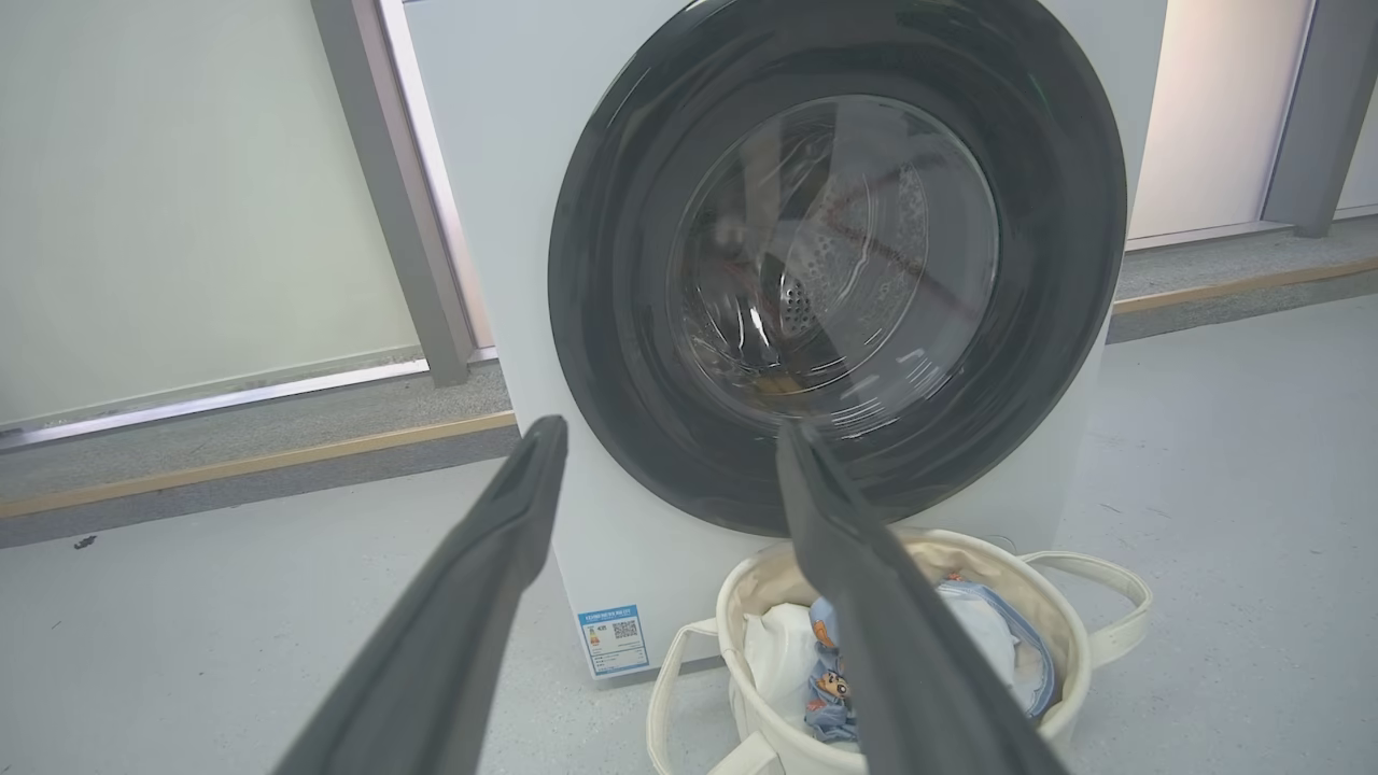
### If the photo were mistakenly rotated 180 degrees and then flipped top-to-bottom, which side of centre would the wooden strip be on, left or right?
right

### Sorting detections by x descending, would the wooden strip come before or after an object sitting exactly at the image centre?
after

